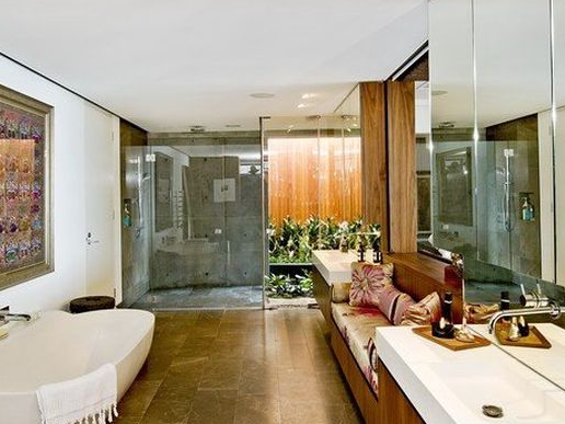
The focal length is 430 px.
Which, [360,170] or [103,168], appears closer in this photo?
[360,170]

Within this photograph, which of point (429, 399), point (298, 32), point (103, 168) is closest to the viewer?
point (429, 399)

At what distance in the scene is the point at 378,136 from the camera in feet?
13.3

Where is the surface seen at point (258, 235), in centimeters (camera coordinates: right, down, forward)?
(-37, 35, 685)

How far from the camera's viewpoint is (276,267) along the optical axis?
616 centimetres

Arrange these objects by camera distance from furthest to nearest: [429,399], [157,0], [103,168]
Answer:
1. [103,168]
2. [157,0]
3. [429,399]

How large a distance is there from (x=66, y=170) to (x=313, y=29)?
2918 millimetres

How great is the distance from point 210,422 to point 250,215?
4053 mm

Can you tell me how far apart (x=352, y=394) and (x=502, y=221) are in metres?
2.05

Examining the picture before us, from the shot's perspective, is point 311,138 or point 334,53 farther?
point 311,138

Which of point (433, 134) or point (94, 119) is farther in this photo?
point (94, 119)

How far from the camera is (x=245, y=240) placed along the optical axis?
6.87 meters

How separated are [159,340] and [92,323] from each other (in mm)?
1032

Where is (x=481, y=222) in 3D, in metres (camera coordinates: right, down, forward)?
(0.93, 0.05, 1.99)

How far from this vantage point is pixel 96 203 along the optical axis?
506 centimetres

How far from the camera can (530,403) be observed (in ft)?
4.92

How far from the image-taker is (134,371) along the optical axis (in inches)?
130

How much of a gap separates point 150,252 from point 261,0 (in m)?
5.27

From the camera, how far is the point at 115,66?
11.4ft

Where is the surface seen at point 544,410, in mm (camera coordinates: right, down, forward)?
(867, 650, 1436)

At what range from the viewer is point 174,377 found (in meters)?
3.72

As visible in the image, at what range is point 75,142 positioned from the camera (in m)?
4.44

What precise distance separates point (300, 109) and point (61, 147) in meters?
2.77
